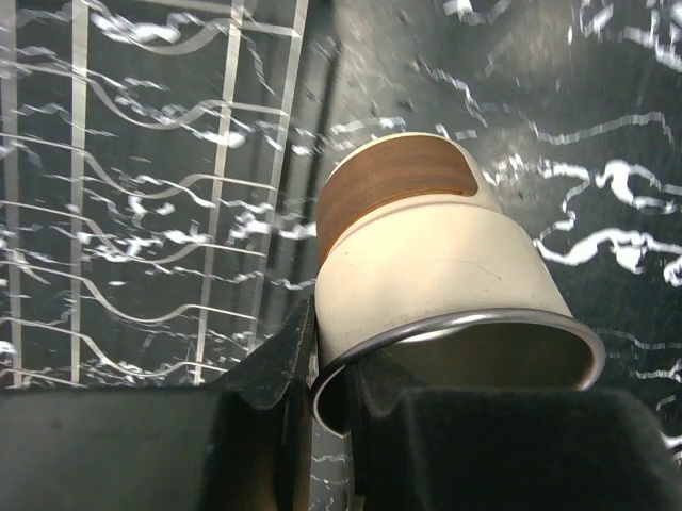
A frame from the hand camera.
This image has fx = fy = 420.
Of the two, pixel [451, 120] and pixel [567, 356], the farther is pixel [451, 120].
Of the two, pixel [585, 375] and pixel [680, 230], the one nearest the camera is pixel [585, 375].
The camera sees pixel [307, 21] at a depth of 9.5 inches.
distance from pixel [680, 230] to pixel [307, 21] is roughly 10.0 inches
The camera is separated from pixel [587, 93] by 9.2 inches.
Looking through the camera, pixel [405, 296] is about 3.8 inches away.
